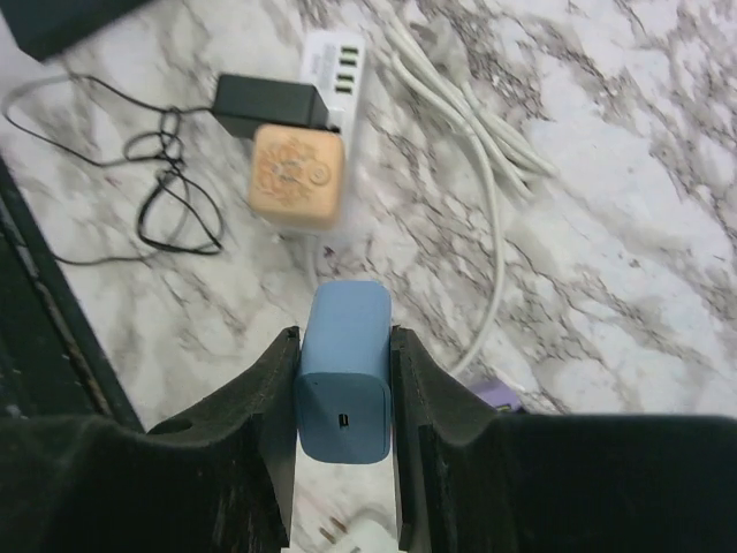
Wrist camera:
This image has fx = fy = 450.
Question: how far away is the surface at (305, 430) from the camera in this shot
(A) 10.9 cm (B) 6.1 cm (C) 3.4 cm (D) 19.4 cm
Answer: (A)

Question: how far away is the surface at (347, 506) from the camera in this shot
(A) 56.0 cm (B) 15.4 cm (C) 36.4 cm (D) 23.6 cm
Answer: (C)

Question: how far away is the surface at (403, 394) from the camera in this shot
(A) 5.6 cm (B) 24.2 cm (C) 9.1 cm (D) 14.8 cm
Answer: (C)

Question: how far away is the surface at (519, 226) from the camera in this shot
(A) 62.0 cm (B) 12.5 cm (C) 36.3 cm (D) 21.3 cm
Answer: (C)

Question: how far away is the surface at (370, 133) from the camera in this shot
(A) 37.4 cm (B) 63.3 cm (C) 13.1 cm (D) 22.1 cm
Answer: (A)

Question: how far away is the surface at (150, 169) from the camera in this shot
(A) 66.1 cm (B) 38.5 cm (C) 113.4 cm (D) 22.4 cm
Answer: (B)

